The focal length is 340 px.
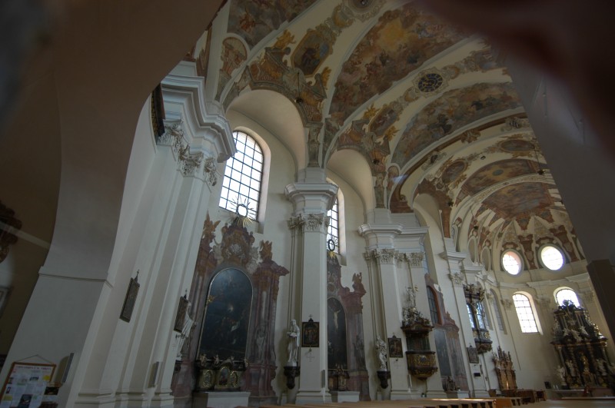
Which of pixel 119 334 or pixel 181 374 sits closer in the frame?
pixel 119 334

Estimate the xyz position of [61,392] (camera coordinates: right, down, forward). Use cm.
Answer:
(-273, 209, 377)

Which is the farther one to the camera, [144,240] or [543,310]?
[543,310]

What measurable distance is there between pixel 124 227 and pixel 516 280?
79.7 ft

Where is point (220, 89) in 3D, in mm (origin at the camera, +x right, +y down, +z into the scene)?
(-2219, -2913, 8633)

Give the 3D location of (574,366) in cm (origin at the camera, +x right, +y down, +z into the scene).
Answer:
(1407, 854, 1788)

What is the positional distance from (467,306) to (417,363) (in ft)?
19.2

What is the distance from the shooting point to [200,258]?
318 inches

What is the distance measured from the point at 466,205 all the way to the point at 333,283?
1089 centimetres

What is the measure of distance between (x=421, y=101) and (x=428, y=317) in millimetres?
8223

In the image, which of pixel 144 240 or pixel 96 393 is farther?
pixel 144 240

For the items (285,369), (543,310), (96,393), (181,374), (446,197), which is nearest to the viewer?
(96,393)

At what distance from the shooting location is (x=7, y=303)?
4441 millimetres

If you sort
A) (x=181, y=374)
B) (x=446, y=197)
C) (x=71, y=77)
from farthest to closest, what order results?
(x=446, y=197)
(x=181, y=374)
(x=71, y=77)

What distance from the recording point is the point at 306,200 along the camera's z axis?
1108 cm

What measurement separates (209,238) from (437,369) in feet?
29.2

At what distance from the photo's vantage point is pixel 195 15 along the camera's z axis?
3600mm

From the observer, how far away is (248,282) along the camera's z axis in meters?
9.12

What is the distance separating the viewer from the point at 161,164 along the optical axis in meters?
6.28

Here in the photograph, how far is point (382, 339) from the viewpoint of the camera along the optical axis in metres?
11.5

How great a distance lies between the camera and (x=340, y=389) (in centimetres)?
970

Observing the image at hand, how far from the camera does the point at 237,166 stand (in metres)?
10.7

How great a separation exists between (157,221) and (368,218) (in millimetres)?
9355
